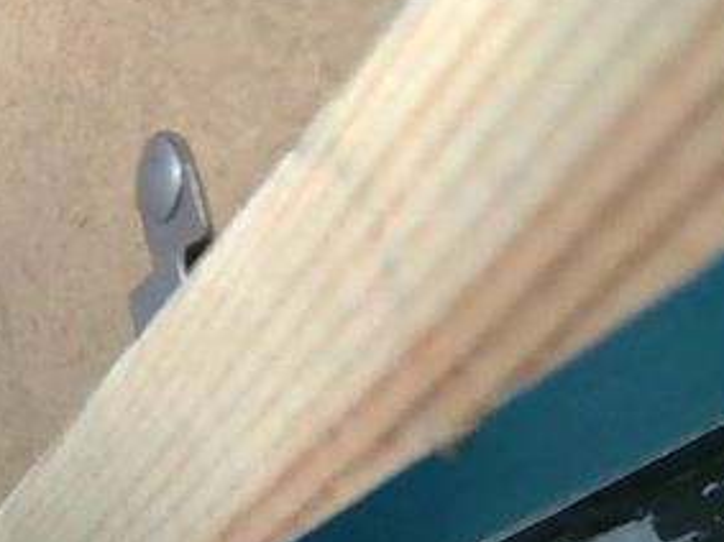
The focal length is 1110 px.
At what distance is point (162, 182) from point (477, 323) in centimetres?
5.2

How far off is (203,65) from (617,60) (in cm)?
5.6

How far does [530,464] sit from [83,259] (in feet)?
0.197

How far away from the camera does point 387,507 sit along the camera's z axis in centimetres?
6.7

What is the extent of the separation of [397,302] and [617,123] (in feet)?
0.048

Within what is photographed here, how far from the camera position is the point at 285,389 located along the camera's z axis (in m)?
0.066

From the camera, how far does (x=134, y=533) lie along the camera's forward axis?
0.254ft

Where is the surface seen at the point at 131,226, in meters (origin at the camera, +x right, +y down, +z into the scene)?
(-0.022, -0.004, 0.106)

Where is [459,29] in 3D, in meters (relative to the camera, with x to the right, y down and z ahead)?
(0.004, -0.011, 0.056)

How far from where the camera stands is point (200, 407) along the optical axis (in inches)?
2.81

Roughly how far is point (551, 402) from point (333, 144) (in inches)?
0.70

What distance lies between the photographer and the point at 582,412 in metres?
0.064

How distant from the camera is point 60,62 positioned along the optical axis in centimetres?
11.8

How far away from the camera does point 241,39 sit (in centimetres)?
9.6

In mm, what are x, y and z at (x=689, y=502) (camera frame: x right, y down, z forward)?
(86, 64, 327)

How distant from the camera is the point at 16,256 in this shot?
124 mm

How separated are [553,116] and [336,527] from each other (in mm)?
29

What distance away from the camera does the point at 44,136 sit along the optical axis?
0.120 meters
